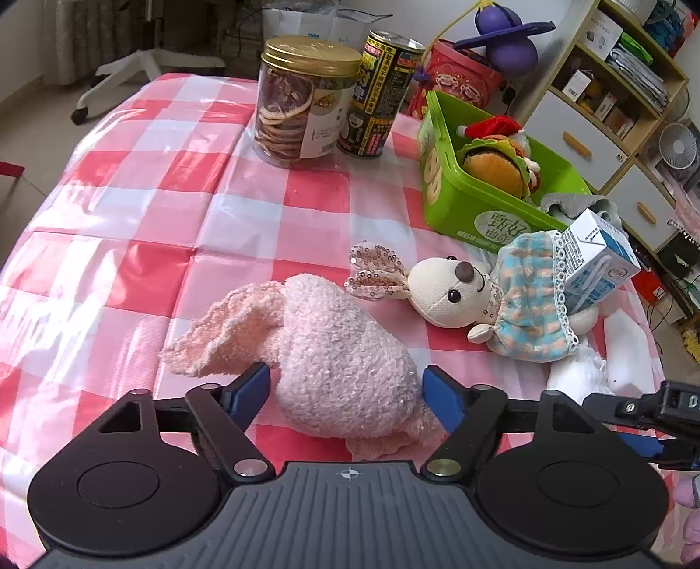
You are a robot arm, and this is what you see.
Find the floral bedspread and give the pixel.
The camera can't see the floral bedspread from here.
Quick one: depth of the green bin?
24.9 cm
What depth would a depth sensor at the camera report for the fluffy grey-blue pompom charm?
I don't see a fluffy grey-blue pompom charm.
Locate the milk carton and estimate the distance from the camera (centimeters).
(594, 262), 18.9 cm
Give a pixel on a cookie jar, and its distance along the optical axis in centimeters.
(302, 105), 22.6 cm
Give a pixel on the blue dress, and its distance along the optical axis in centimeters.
(530, 300), 20.6 cm
